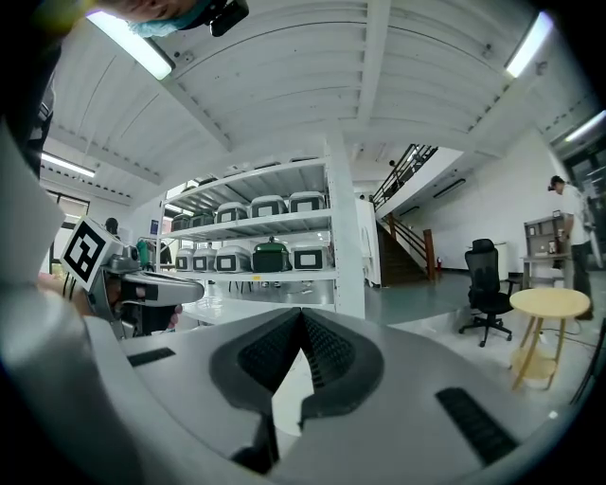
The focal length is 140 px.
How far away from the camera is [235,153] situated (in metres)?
1.830

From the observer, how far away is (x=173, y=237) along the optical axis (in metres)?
1.246

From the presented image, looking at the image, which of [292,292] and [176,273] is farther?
[292,292]

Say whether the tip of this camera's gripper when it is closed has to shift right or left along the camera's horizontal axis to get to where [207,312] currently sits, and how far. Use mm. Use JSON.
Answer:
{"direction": "left", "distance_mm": 975}

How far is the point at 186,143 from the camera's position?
158.5 cm

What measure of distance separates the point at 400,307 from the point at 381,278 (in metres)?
1.429

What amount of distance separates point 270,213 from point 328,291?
9.085 feet

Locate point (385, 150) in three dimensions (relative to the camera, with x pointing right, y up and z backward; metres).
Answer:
(3.375, 3.787, -4.920)

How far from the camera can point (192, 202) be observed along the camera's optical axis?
1.423 meters

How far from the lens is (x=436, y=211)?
3644mm

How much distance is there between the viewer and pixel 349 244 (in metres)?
1.355

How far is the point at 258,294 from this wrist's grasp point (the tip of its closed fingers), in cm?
373.5

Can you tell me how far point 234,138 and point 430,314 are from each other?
3.597 metres

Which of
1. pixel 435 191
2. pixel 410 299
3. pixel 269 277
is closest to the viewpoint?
pixel 269 277

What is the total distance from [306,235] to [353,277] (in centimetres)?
69.7

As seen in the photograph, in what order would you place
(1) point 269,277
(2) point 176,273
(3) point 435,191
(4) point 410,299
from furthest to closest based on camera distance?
(3) point 435,191 → (4) point 410,299 → (2) point 176,273 → (1) point 269,277

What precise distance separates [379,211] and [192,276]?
6832mm

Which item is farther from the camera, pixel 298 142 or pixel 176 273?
pixel 298 142

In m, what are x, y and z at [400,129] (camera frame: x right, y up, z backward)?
(1.293, 1.518, -1.436)

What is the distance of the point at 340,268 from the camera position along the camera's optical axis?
2.970ft

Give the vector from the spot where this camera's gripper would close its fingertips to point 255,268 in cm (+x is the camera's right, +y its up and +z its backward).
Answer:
(-40.4, -17.6, -103.5)

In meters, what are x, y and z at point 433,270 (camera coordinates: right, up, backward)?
(3.186, -0.733, -2.818)

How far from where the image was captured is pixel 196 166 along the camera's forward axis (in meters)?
1.928

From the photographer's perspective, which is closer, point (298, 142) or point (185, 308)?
point (185, 308)

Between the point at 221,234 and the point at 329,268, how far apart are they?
125.4cm

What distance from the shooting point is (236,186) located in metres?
1.295

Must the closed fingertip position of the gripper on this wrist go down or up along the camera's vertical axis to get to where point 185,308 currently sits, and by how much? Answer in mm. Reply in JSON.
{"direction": "down", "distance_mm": 687}
